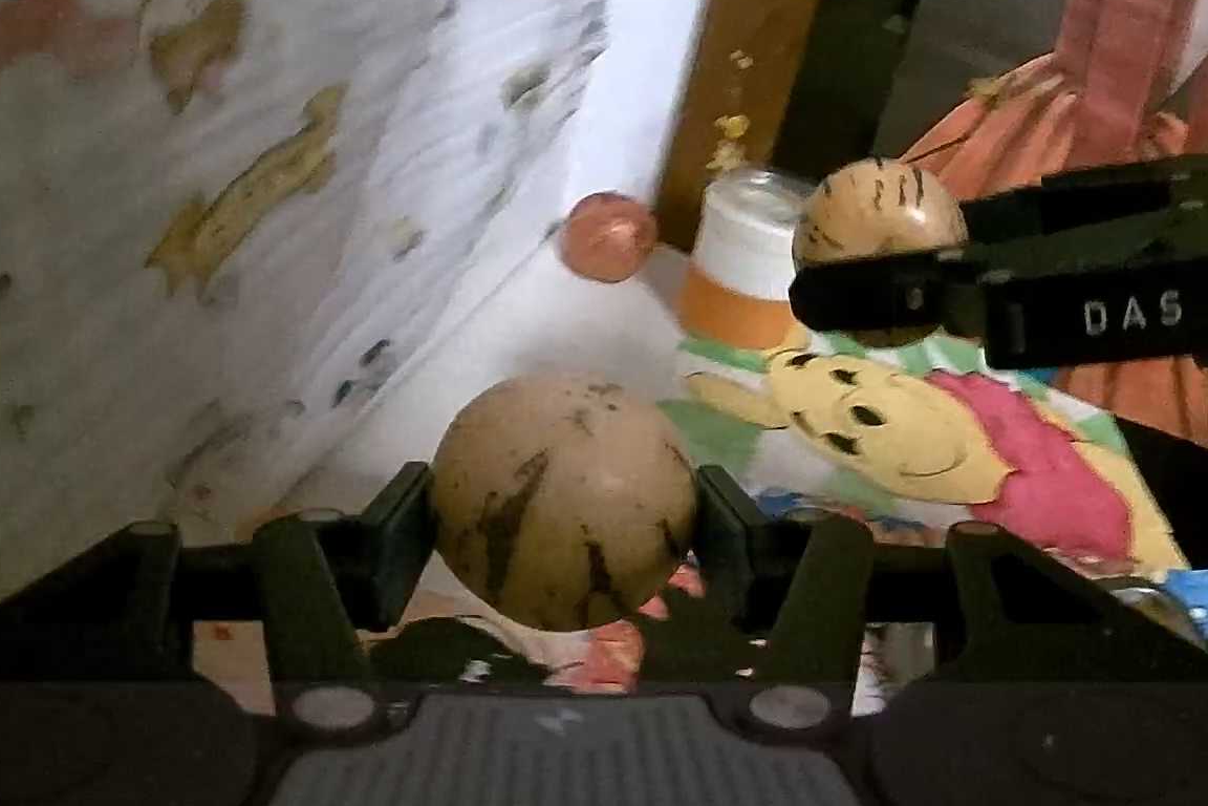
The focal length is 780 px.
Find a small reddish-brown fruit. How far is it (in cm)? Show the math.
Position in the image: (608, 237)
Endpoints: (586, 279), (627, 197)
Span in pixels = sqrt((627 - 586)^2 + (279 - 197)^2) = 92 px
Physical span: about 6.3 cm
Depth = focal length * physical span / span in pixels = 780 * 6.3 / 92 = 53.4 cm
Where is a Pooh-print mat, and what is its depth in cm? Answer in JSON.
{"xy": [921, 425], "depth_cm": 46.4}
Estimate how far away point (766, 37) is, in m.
0.52
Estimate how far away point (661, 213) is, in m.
0.60
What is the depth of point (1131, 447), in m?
0.76
